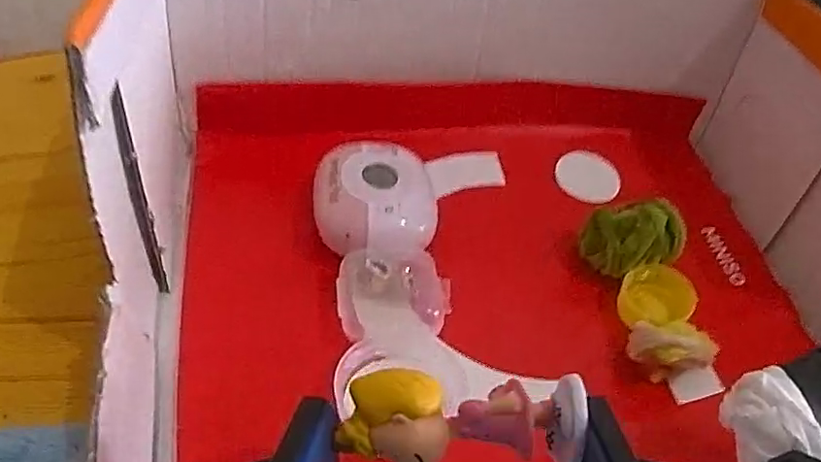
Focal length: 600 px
Turn the image a quarter turn anticlockwise: which of the doll figurine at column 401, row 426 or the green pom-pom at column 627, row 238 is then nearer the right-hand edge?
Answer: the doll figurine
If the doll figurine were shoved sideways into the green pom-pom, which side of the doll figurine would take the hit, left or right, as the camera sees it?
Answer: right
If the camera fired its flash, would the green pom-pom catch more of that light than the doll figurine?
Answer: no
Reading the picture like a line of English text, which of the green pom-pom or the doll figurine would you reach last?
Answer: the green pom-pom
If your eyes travel down the frame, which of the doll figurine or the green pom-pom is the final one they meet?
Answer: the doll figurine
If a depth image from this camera shows near things brighter, would the green pom-pom appear darker than the doll figurine?
Answer: yes
